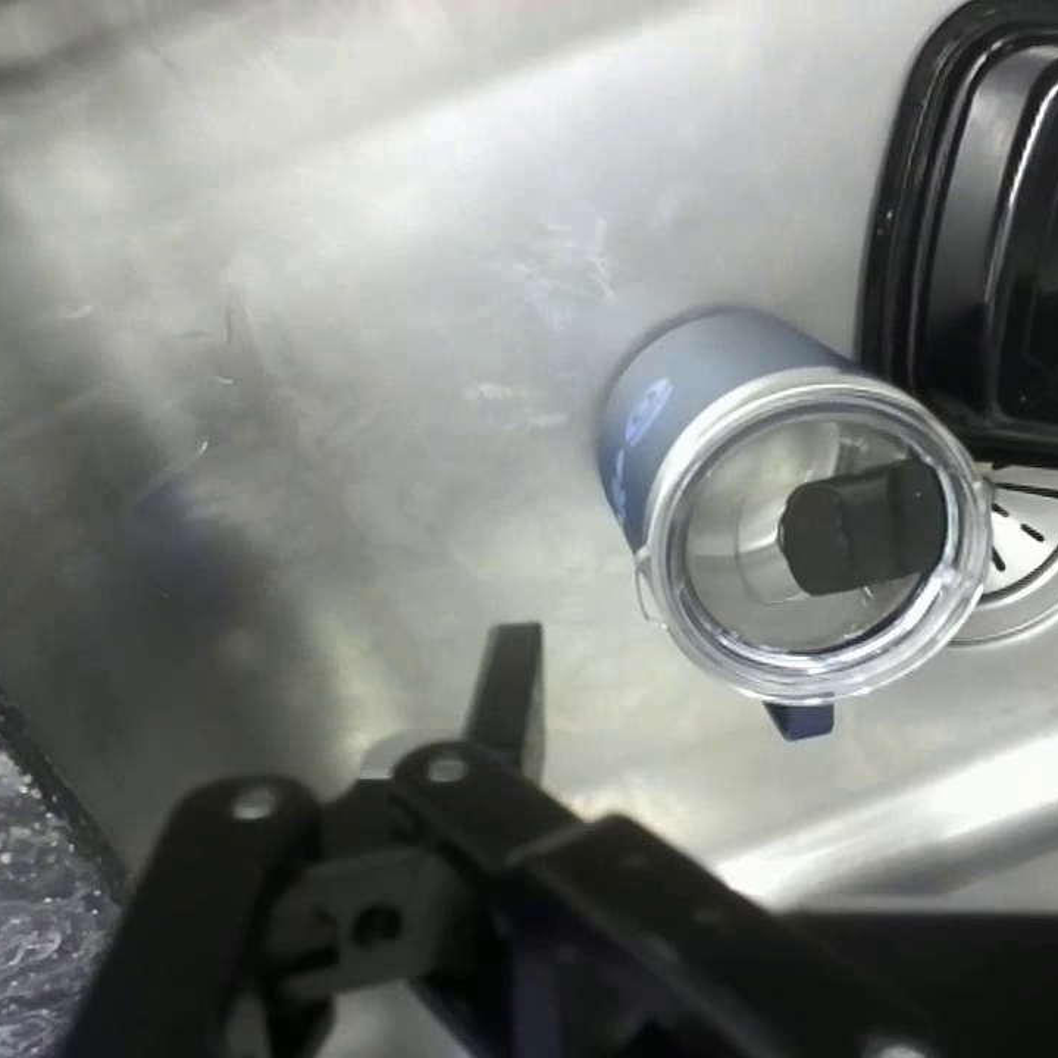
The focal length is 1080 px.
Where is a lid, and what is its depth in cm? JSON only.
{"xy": [814, 556], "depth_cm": 30.2}
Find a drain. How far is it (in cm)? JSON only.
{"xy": [1057, 509], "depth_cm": 41.7}
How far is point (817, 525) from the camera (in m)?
0.299
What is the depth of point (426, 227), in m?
0.346
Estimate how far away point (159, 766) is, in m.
0.308
